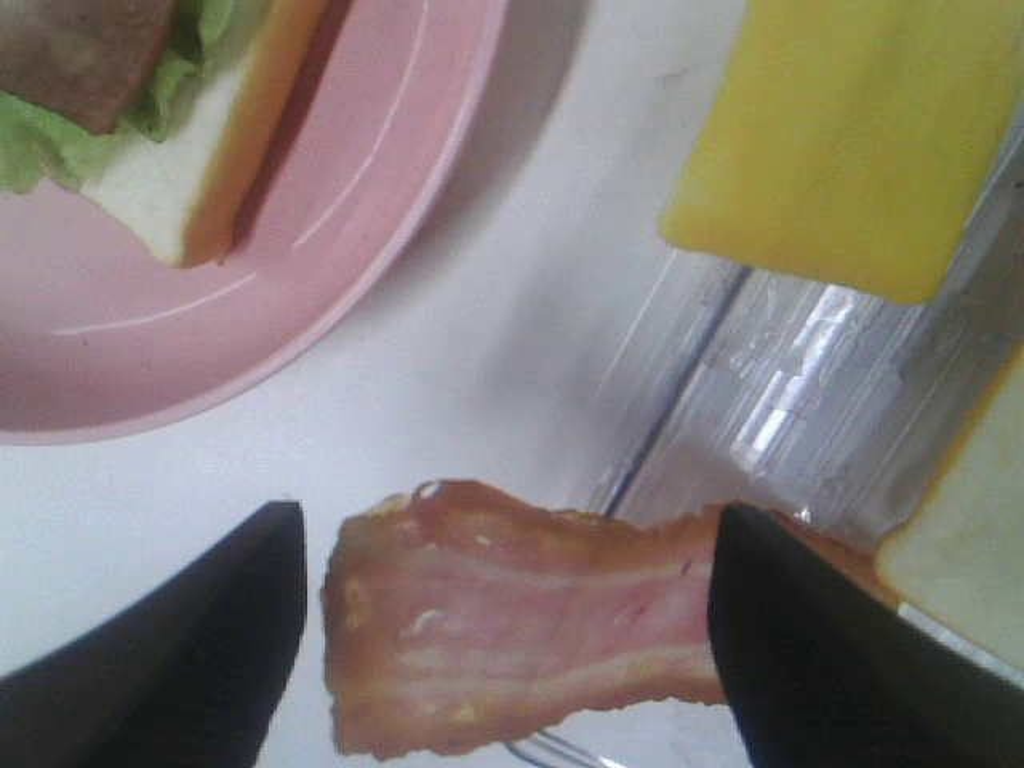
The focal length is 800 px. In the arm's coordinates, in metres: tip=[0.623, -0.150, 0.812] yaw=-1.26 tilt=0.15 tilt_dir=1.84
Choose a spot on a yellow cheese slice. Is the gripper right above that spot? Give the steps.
Yellow cheese slice: at (848, 144)
Where the gripper would land: (512, 563)
Error right in the image: about 0.045 m
Error up in the image: about 0.060 m
Image right, in the arm's axes = (cos(yaw), sin(yaw)) = (cos(-1.26), sin(-1.26)) = (0.306, -0.952)
Image up, in the arm's axes = (-sin(yaw), cos(yaw)) = (0.952, 0.306)
Move = error right * image right + error up * image up = 0.045 * (0.306, -0.952) + 0.060 * (0.952, 0.306) = (0.071, -0.024) m
New position = tip + move = (0.623, -0.150) + (0.071, -0.024) = (0.694, -0.174) m
Length of the move = sqrt(0.071^2 + (-0.024)^2) = 0.075 m
Lined up (within 0.02 m)? 0.075 >= 0.02, so no
